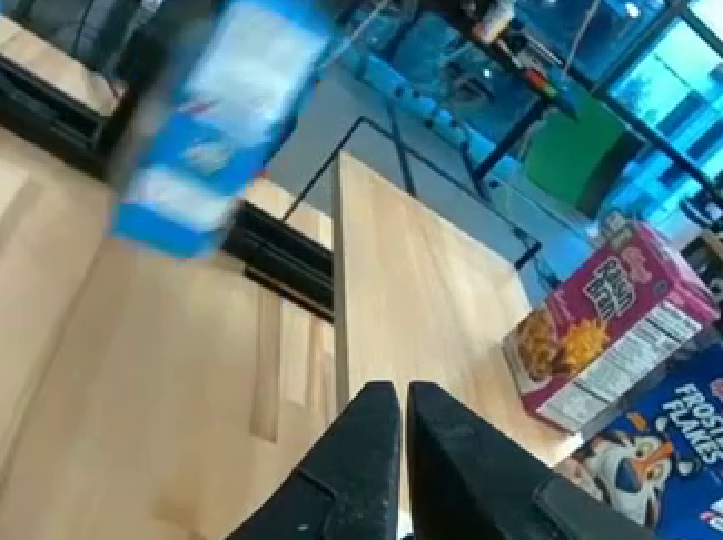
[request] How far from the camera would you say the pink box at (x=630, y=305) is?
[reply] 16.7 in
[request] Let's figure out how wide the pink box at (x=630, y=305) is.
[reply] 3.1 in
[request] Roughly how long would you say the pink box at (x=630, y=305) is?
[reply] 5.0 in
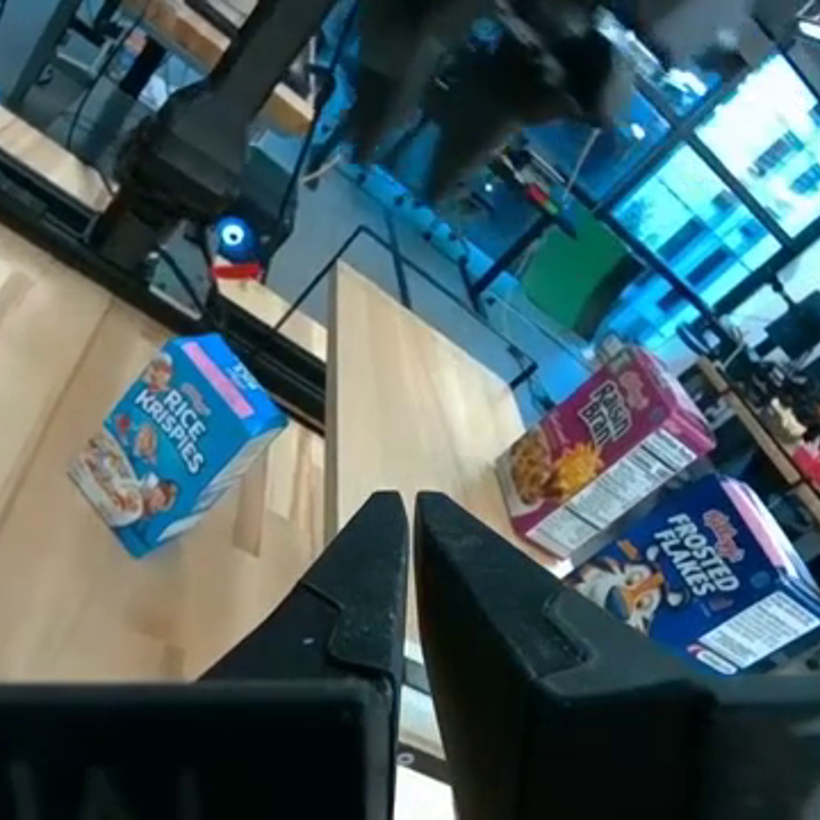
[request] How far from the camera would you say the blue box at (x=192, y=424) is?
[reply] 16.1 in
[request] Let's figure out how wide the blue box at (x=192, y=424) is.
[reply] 3.1 in
